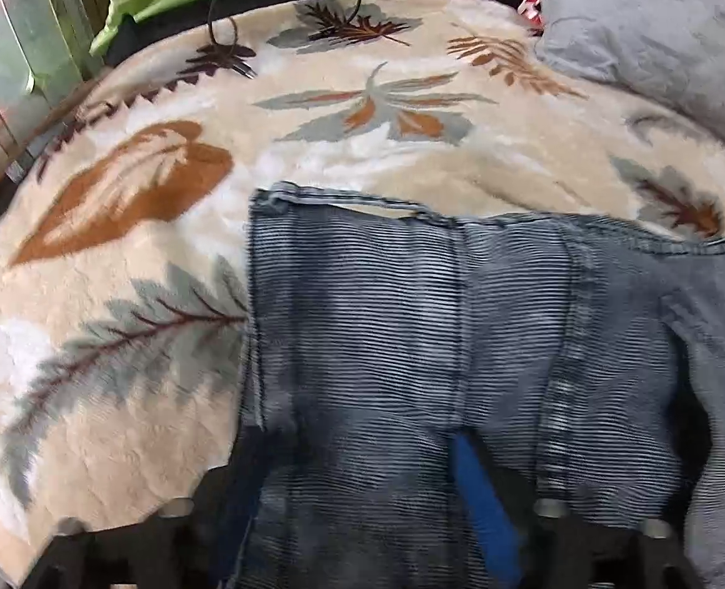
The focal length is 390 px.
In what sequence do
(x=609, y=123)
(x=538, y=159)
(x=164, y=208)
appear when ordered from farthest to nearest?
(x=609, y=123)
(x=538, y=159)
(x=164, y=208)

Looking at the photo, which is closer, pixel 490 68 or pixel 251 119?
pixel 251 119

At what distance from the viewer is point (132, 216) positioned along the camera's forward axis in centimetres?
18.2

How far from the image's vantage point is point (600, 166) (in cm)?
23.4

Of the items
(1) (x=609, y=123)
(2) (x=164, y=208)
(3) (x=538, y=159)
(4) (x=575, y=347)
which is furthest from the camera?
(1) (x=609, y=123)

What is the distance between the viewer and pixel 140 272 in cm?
16.3

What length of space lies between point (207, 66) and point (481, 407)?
369 mm

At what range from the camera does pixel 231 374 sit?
0.139 metres

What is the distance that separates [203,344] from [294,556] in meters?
0.089

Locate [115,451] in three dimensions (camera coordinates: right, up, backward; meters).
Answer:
(-0.099, -0.060, -0.120)

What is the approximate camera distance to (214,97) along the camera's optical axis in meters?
0.265

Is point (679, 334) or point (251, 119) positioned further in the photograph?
point (251, 119)

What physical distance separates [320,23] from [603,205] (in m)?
0.339

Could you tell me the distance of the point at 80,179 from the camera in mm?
205

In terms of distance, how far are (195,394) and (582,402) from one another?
135 mm

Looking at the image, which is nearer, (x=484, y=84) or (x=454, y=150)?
(x=454, y=150)

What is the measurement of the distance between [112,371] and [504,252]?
0.525 feet

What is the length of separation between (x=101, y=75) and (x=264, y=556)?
502 mm

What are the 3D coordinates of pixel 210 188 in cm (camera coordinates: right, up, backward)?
(-8.4, 6.1, -19.8)

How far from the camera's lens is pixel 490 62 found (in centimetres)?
31.5

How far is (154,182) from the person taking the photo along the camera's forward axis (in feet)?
0.645

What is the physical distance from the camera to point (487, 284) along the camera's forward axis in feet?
0.367

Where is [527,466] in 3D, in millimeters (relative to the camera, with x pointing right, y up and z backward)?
(48, -49, -96)
